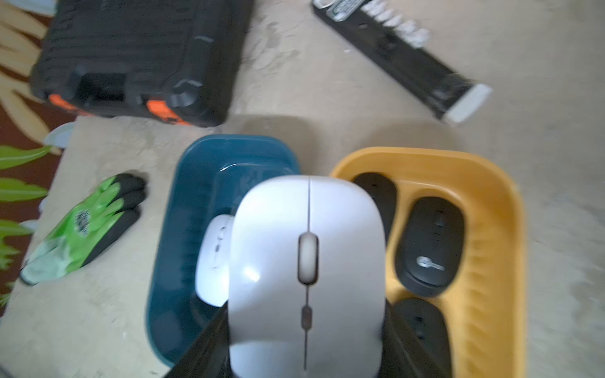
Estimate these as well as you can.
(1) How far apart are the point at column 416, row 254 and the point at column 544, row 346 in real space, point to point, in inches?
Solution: 5.6 in or so.
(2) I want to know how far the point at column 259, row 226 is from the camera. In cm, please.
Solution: Roughly 7.3 cm.
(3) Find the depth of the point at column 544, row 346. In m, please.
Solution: 0.204 m from the camera.
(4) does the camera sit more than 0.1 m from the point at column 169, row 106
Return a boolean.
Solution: True
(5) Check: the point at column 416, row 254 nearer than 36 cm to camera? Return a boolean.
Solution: True
